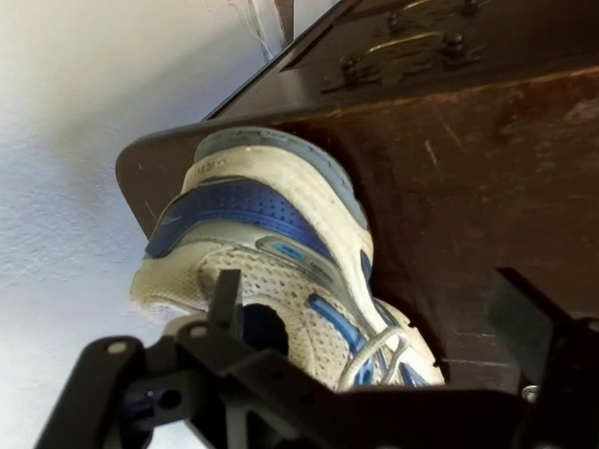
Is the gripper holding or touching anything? It doesn't clearly hold anything, though one of its fingers is right by the opening of a shoe.
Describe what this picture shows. A white and blue sneaker rests on a dark brown wooden surface beside a pale wall, with parts of a black gripper in the foreground.
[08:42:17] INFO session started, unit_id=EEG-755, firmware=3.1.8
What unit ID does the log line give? The unit ID in the log line is EEG-755.
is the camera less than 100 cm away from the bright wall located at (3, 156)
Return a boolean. True
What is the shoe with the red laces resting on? The laces are white, not red; it's on dark brown wood.
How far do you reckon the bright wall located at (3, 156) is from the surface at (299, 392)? 46.2 cm
